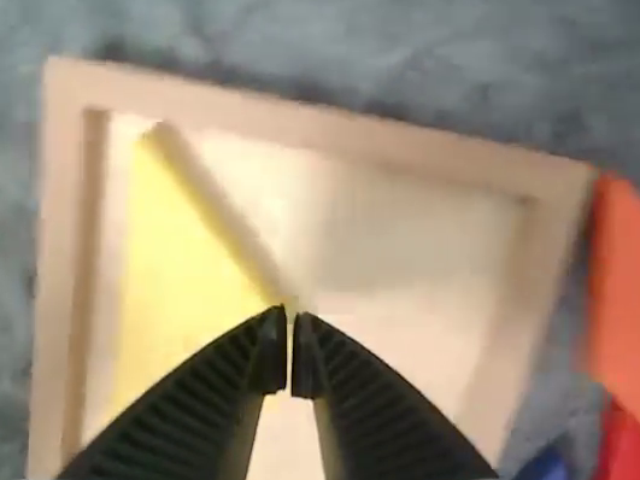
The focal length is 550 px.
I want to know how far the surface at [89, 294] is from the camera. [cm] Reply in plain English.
Looks like 13.7 cm.

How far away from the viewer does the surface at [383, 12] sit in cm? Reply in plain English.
11.8 cm or so.

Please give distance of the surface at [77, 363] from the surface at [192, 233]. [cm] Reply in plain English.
roughly 5.0 cm

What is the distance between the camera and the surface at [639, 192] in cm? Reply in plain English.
12.8 cm.

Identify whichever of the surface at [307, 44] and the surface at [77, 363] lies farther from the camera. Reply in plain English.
The surface at [77, 363] lies farther out.

